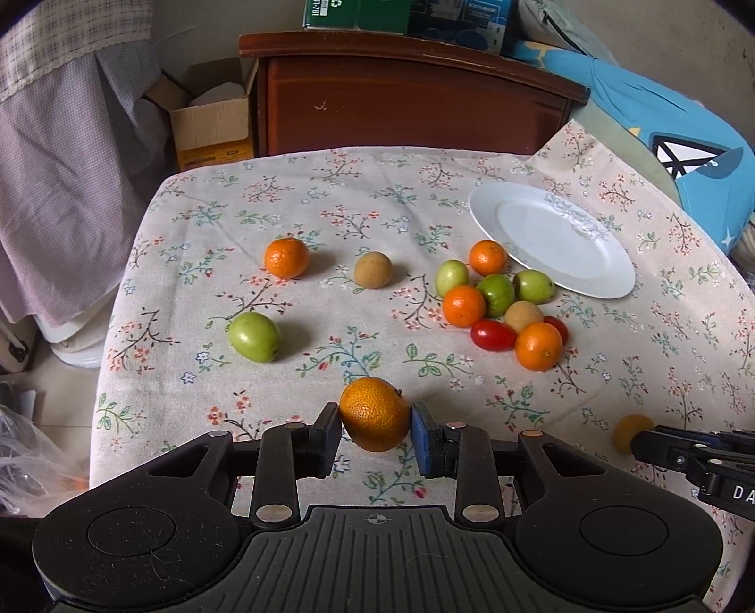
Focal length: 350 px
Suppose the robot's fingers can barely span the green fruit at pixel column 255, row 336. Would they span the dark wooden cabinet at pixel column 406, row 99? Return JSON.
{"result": "no"}
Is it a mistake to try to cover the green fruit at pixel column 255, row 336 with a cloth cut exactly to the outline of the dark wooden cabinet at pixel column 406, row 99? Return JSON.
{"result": "no"}
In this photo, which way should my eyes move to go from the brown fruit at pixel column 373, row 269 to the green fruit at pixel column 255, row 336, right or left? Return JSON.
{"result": "left"}
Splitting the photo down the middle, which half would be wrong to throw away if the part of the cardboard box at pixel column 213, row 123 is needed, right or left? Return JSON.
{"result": "left"}
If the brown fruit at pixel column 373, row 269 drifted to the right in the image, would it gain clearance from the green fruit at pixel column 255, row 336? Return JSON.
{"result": "yes"}
